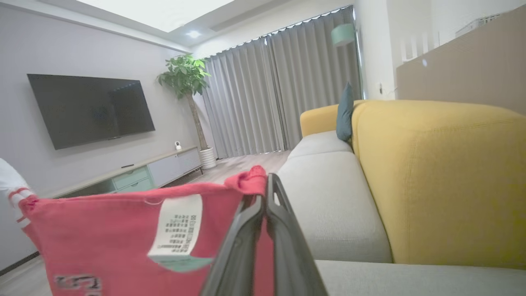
Edge to edge, how wide is the TV at x=90, y=109? A rough figure will do. 75 cm
Before I go further, how long is the TV at x=90, y=109? A rough figure will do. 123 cm
Which is closer to where the photo was taken from, the plant at x=185, y=78 or the blue cushion at x=345, y=111? the blue cushion
distance camera the low cabinet at x=136, y=177
A rough figure will do. 236 cm
